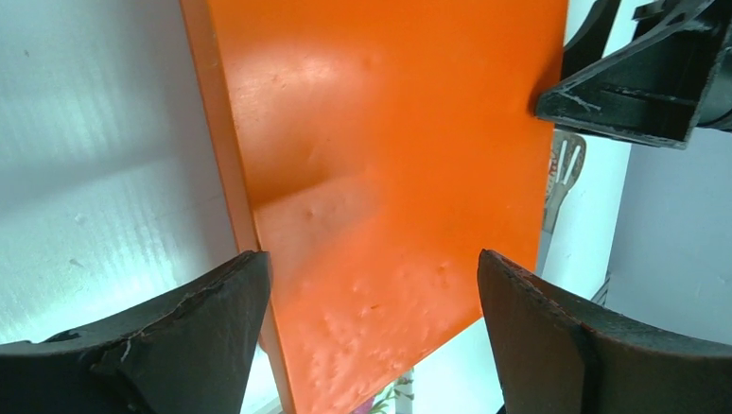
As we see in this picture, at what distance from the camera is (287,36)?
0.142 metres

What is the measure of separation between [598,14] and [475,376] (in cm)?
39.2

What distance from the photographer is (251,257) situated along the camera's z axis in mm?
133

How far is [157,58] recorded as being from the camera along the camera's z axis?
17.0cm

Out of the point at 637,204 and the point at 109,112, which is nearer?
the point at 109,112

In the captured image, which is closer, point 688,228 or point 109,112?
point 109,112

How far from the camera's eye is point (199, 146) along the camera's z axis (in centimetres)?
19.1

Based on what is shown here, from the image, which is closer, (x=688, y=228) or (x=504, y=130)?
(x=504, y=130)

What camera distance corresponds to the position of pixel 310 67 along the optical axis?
0.494ft

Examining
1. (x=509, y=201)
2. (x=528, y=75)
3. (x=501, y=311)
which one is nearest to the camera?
(x=501, y=311)

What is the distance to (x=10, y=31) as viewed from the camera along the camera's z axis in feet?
0.456

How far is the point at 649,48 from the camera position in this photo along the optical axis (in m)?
0.217

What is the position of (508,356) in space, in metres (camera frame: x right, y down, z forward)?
(0.040, 0.042, 0.114)

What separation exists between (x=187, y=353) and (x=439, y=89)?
155 mm

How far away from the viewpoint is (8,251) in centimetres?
15.6

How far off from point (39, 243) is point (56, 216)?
12 mm

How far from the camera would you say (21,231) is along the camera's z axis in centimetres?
15.6

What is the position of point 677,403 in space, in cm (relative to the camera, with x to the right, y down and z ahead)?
(4.0, 2.5, 5.1)

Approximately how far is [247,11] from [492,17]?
12.5cm

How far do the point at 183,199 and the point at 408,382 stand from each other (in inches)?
9.94

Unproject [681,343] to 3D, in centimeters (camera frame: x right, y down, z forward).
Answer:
(5.1, 2.2, 6.5)

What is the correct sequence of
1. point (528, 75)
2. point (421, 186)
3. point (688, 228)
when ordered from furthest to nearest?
point (688, 228), point (528, 75), point (421, 186)

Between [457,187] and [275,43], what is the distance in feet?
0.402
